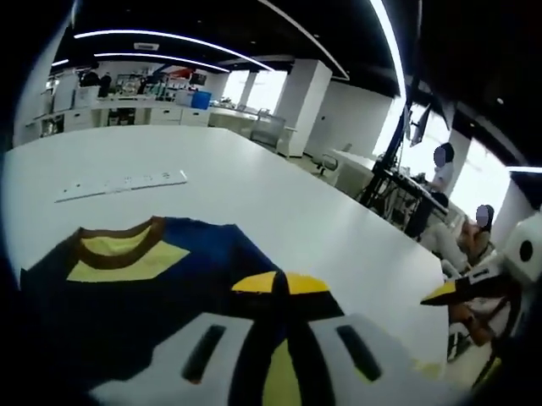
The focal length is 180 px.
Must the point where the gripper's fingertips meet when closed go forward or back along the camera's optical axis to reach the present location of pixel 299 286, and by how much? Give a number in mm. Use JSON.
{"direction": "back", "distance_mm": 29}

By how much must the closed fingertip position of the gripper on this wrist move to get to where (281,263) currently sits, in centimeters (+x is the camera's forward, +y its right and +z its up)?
(9.3, 0.6, -3.2)

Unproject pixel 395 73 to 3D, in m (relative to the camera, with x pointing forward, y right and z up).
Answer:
(2.503, 2.514, 2.726)

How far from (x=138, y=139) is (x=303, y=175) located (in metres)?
0.586

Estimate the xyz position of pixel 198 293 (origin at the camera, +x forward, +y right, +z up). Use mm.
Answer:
(138, -75, -89)

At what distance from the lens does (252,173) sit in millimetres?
458

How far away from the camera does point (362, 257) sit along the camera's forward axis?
0.279 meters

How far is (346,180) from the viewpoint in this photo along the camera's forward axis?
7.986 ft

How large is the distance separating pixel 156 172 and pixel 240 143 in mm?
474

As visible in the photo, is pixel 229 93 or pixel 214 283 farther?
pixel 229 93

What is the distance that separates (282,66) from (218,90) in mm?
2667

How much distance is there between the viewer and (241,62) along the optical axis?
16.609 feet

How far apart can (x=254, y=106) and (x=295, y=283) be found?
6305 mm

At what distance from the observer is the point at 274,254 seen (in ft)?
0.752

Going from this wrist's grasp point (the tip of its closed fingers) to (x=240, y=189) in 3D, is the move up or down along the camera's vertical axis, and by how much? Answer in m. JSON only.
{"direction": "up", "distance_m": 0.071}

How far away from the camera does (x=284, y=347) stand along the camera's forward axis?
0.116 meters

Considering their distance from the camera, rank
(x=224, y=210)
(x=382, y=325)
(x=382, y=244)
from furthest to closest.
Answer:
(x=382, y=244), (x=224, y=210), (x=382, y=325)

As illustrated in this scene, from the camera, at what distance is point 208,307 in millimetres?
129

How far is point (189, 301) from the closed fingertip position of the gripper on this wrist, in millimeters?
88

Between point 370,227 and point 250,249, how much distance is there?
324mm

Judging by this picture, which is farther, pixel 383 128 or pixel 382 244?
pixel 383 128

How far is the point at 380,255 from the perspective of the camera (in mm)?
302

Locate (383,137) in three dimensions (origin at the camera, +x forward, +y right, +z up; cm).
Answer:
(376.1, 263.3, 155.6)

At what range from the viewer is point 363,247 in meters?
0.308

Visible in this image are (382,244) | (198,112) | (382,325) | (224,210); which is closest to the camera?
(382,325)

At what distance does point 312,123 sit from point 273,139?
229.4 cm

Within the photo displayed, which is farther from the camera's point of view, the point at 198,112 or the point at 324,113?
the point at 324,113
